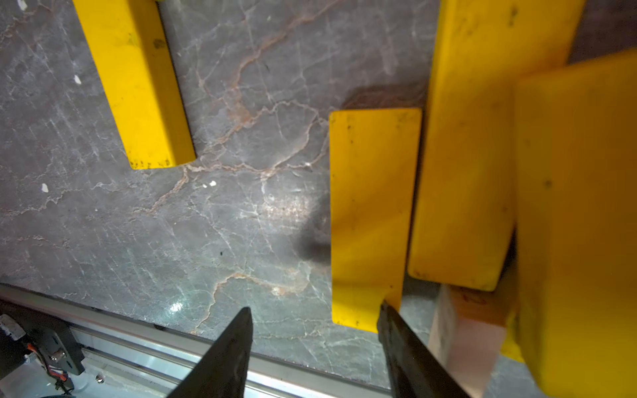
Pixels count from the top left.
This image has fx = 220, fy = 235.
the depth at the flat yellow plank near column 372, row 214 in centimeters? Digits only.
8.1
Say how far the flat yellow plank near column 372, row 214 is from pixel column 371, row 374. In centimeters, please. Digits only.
10.5
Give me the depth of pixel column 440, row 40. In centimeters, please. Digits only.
6.4
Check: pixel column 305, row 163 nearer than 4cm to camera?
no
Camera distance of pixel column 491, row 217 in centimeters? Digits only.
7.0
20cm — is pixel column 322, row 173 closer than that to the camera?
yes
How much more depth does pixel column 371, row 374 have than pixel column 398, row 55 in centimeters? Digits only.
5.3
